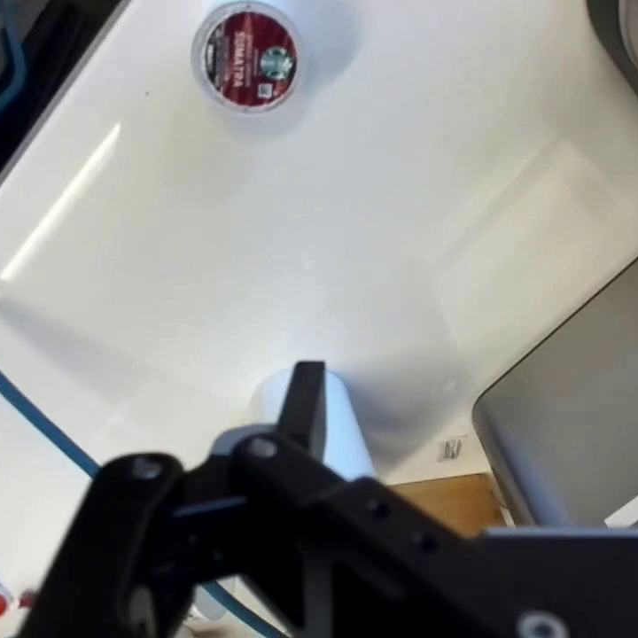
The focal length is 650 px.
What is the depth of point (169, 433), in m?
0.493
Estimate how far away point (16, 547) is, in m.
0.540
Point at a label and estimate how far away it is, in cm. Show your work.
Pixel: (248, 72)
Opposite edges: (201, 55), (297, 59)
Size in the image = sqrt((297 - 201)^2 + (59 - 55)^2) = 96 px
Real size ≈ 4.2 cm
Depth = focal length * real size / size in the image = 650 * 4.2 / 96 = 28.4 cm
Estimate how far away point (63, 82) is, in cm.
32.7
